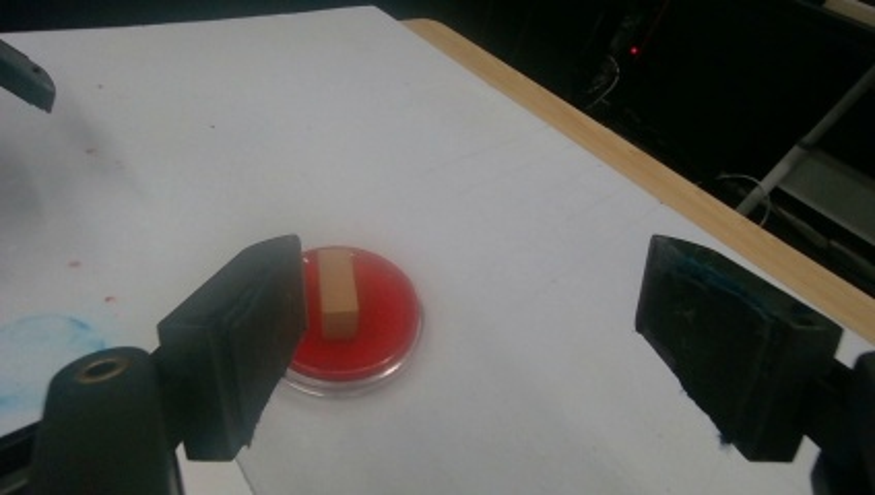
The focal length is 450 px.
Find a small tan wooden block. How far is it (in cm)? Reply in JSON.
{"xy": [339, 293], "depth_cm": 18.9}
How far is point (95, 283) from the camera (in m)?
0.211
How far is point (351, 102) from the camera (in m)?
0.371
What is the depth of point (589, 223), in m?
0.324
